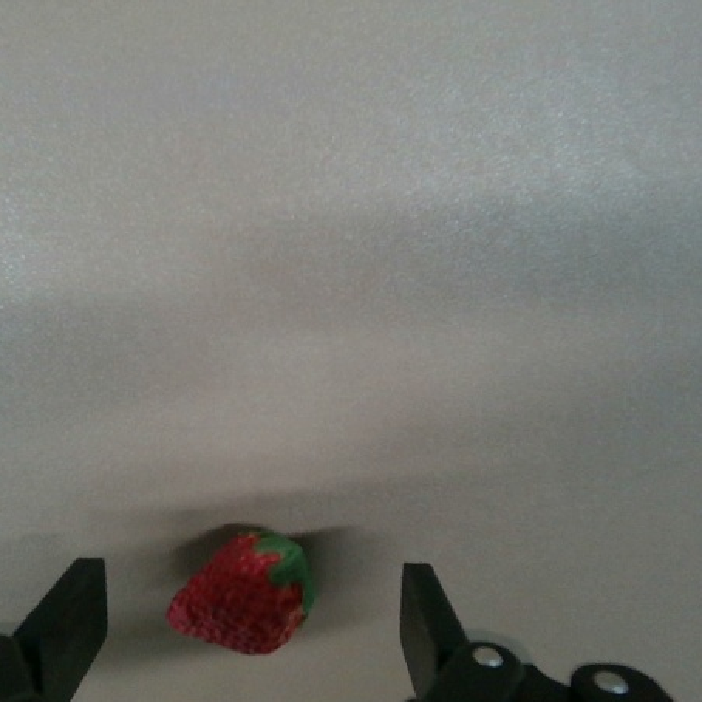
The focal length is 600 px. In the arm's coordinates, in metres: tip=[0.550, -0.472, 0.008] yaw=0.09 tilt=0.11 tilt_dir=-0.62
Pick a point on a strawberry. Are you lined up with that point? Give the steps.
Strawberry: pixel (249, 599)
Going straight down, the gripper lands at: (253, 604)
Error right in the image: about -0.001 m
Error up in the image: about 0.008 m
Image right, in the arm's axes = (cos(yaw), sin(yaw)) = (cos(0.09), sin(0.09)) = (0.996, 0.090)
Image up, in the arm's axes = (-sin(yaw), cos(yaw)) = (-0.090, 0.996)
Move = error right * image right + error up * image up = -0.001 * (0.996, 0.090) + 0.008 * (-0.090, 0.996) = (-0.002, 0.008) m
New position = tip + move = (0.550, -0.472) + (-0.002, 0.008) = (0.548, -0.464) m
Distance to move = sqrt((-0.002)^2 + 0.008^2) = 0.008 m
Lined up (within 0.02 m)? 0.008 < 0.02, so yes
